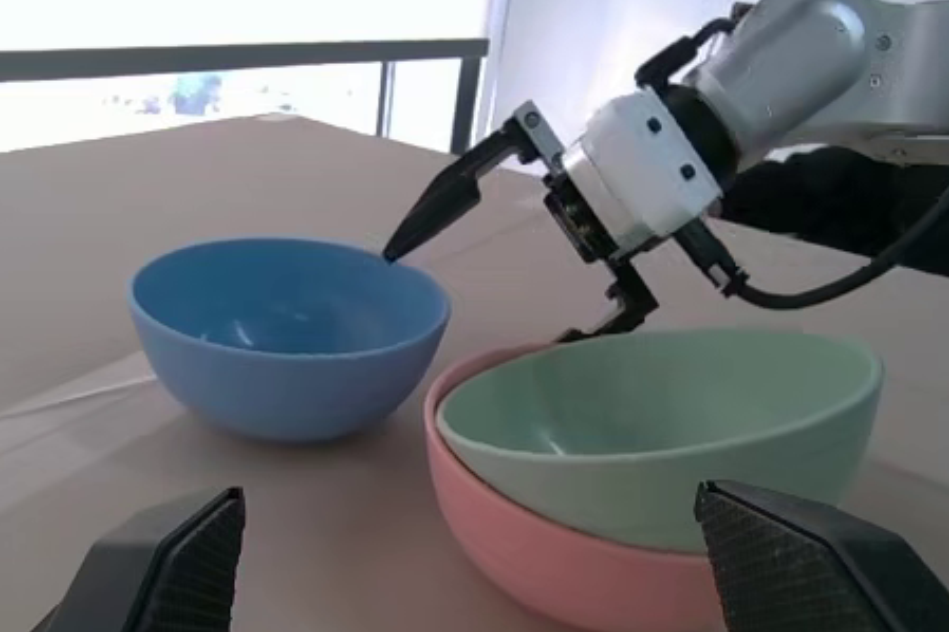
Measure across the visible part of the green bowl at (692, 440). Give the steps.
Physical span ≈ 12.6 cm
Opposite edges: (447, 440), (867, 440)
Apparent span = 867 − 447 = 420 px
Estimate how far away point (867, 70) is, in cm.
32.5
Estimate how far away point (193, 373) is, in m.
0.339
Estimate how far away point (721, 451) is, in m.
0.222
